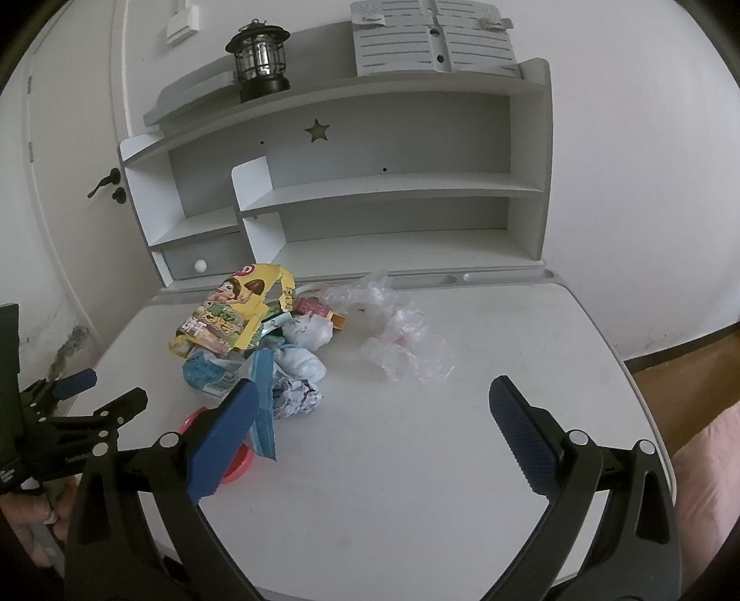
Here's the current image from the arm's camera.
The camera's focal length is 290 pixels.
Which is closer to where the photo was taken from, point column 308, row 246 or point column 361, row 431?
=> point column 361, row 431
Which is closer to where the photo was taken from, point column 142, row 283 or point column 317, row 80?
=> point column 317, row 80
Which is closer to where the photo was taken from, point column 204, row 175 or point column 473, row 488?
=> point column 473, row 488
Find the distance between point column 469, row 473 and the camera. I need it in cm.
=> 18.4
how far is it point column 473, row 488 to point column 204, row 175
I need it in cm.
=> 69.0
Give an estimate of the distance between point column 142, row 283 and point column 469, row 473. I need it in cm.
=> 98.7
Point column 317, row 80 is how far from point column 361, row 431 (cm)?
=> 52.7
